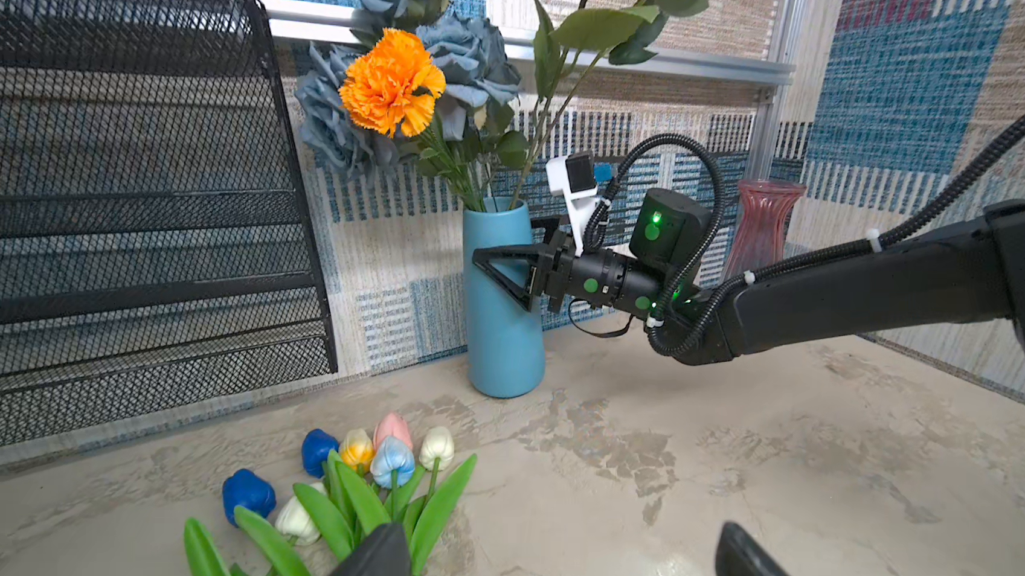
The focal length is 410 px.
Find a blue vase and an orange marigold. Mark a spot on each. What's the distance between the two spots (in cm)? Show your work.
Blue vase: at (505, 331), depth: about 47.2 cm
Orange marigold: at (396, 82), depth: about 32.5 cm
Difference in the image plane: about 20.4 cm
Depth difference = 47.2 - 32.5 = 14.7 cm
Total distance = sqrt(difference in the image plane^2 + depth difference^2) = sqrt(20.4^2 + 14.7^2) = 25.1 cm
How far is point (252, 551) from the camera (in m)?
0.330
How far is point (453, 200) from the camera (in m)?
0.562
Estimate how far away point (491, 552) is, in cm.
33.3
